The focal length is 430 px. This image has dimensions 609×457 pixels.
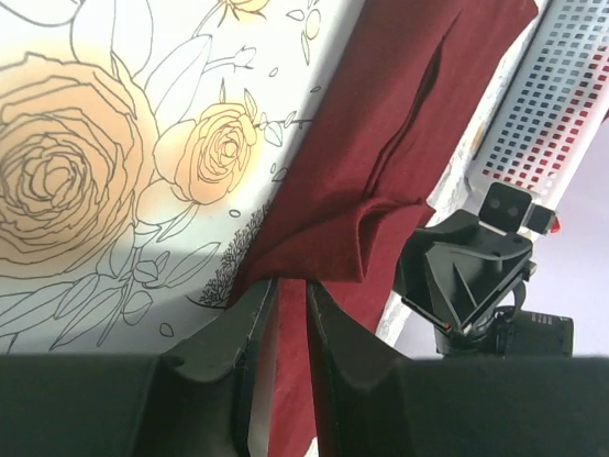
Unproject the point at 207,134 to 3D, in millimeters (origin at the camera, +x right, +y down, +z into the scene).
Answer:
(-22, -21, 97)

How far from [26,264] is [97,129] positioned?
1.03 inches

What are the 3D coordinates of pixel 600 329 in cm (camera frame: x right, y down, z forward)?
(47.3, 16.0, 69.2)

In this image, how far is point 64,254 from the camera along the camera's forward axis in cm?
7.7

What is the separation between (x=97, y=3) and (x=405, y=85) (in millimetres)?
104

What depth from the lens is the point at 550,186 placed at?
0.492m

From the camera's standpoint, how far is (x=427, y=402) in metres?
0.031

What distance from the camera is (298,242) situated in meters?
0.139

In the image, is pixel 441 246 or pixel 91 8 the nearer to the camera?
pixel 91 8

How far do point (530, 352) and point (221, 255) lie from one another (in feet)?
1.182

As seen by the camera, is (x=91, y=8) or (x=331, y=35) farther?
(x=331, y=35)

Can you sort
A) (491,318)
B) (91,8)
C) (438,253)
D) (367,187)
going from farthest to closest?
(491,318) → (438,253) → (367,187) → (91,8)

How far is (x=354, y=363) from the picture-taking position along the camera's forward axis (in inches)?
2.85

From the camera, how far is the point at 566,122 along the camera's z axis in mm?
488

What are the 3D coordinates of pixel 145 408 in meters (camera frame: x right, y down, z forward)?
(-0.012, 0.014, 0.033)

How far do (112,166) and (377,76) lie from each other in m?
0.089

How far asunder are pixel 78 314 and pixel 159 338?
3.3 cm

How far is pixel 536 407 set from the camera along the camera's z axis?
0.031m

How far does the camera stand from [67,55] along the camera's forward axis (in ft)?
0.206

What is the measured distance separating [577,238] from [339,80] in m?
0.720

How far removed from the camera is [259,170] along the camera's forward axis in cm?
12.4

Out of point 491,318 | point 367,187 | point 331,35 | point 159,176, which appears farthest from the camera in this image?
point 491,318

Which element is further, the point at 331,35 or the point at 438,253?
the point at 438,253
